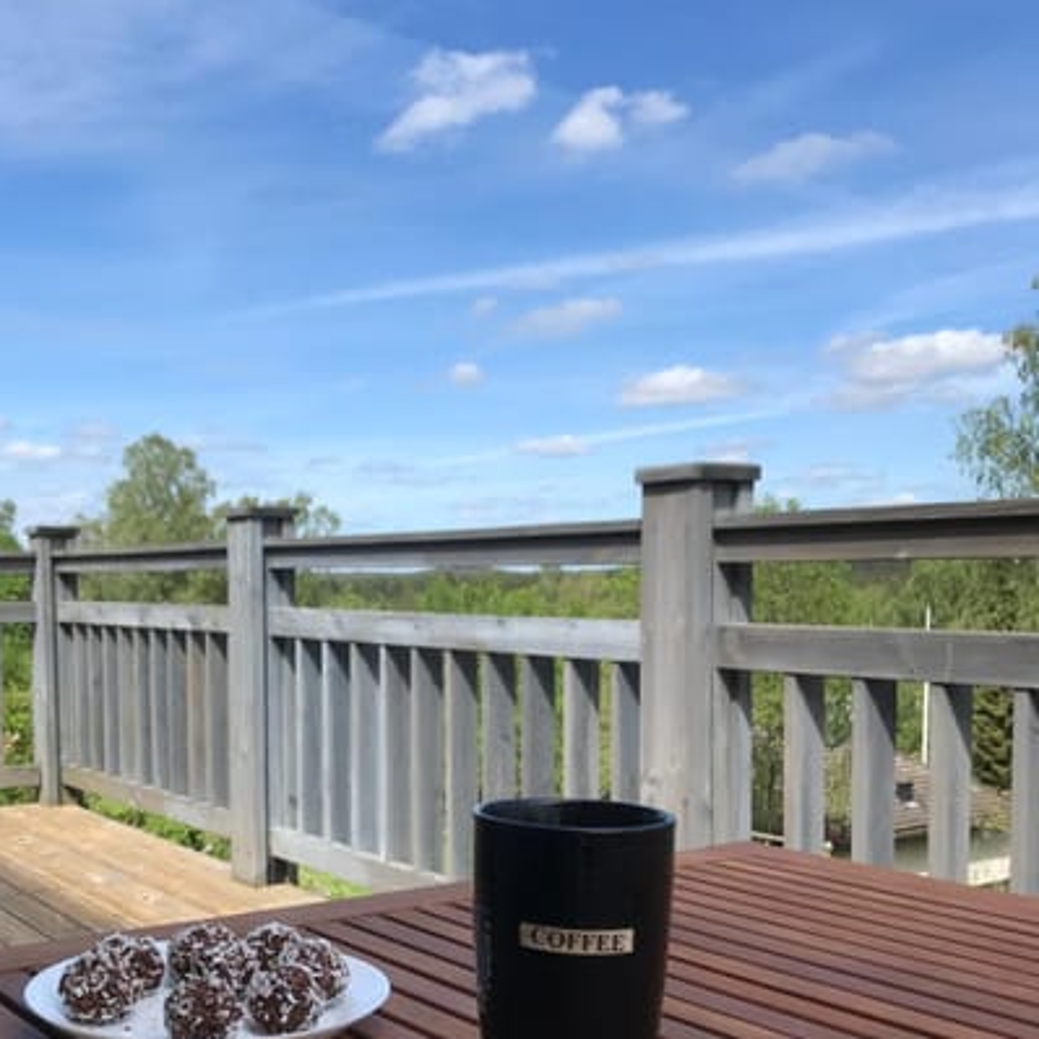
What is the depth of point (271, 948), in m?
0.944
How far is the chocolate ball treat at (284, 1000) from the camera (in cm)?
86.0
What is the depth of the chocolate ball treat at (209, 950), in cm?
93.9
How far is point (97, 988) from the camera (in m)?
0.883
